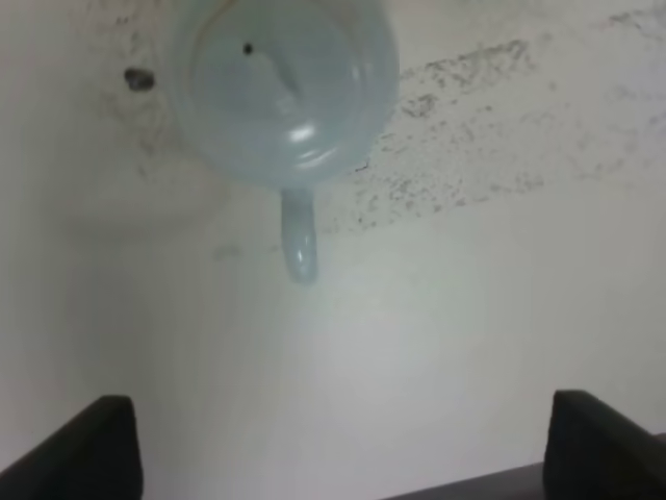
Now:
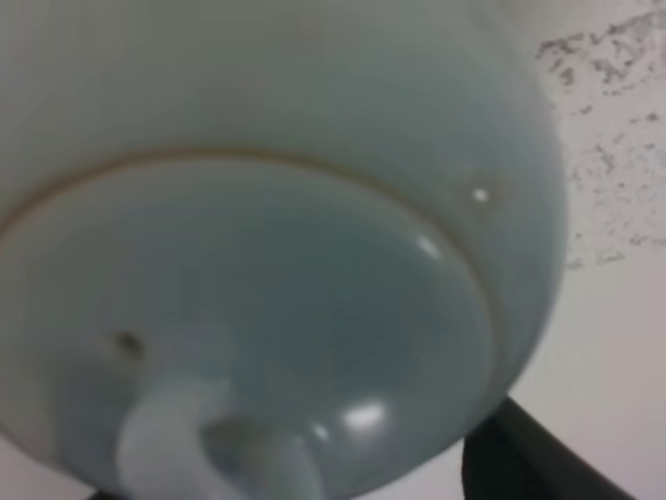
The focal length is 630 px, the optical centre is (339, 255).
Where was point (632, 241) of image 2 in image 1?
[492, 188]
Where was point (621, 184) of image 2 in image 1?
[480, 149]
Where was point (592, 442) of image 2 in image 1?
[495, 362]
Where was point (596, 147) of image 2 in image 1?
[463, 124]
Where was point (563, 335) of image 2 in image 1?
[462, 259]
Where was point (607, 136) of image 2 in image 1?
[467, 118]
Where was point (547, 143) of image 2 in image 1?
[437, 120]
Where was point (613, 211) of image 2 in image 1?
[478, 167]
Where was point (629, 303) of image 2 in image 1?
[498, 236]
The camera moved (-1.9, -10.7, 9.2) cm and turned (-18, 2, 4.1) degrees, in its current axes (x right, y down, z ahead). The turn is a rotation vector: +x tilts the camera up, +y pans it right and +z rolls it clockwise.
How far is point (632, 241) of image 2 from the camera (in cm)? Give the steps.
Match in image 1: (492, 188)
Lens distortion: small
With the camera's turn undone = (492, 188) rotated by (18, -2, -4.1) degrees = (468, -36)
Shift in y = -36 - 241 = -277 px
Pixels from centre = -36 - 255 = -291 px
Depth = (focal length * move down - pixels from centre * move ahead) / shift = (630 * (-10.7) - (-291) * 9.2) / (-277) = (-6741 - (-2677.2)) / (-277) = -4063.8 / (-277) = 14.7 cm
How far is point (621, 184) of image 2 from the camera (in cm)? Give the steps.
Match in image 1: (480, 149)
Lens distortion: small
With the camera's turn undone = (480, 149) rotated by (18, -2, -4.1) degrees = (455, -82)
Shift in y = -82 - 184 = -266 px
Pixels from centre = -82 - 255 = -337 px
Depth = (focal length * move down - pixels from centre * move ahead) / shift = (630 * (-10.7) - (-337) * 9.2) / (-266) = (-6741 - (-3100.4)) / (-266) = -3640.6 / (-266) = 13.7 cm
